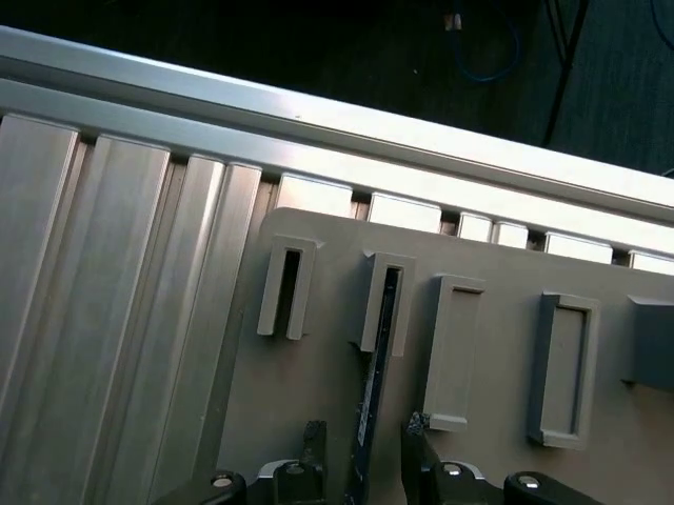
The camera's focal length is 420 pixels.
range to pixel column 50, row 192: 17.0 centimeters
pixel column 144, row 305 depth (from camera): 17.0 centimeters
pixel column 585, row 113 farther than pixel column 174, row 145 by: 88.9 centimeters
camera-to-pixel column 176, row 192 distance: 17.6 centimeters
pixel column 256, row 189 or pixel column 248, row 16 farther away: Pixel column 248, row 16
